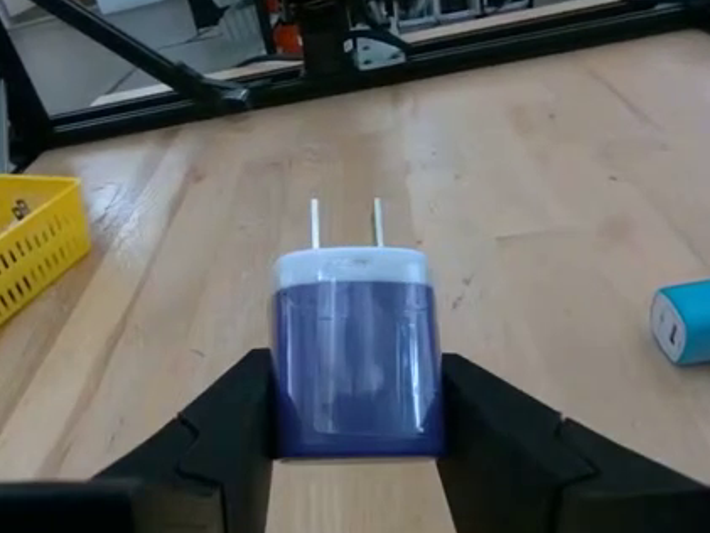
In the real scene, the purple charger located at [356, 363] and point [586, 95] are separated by 0.483 m, point to point.
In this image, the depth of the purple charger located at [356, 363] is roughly 0.083 m.
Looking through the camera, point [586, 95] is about 0.495 m away.
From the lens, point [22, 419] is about 0.280 m away.
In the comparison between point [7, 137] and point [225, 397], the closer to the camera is point [225, 397].
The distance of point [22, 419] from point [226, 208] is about 0.218 m.
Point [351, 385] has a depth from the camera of 0.082 m.
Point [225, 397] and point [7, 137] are 0.628 m apart.
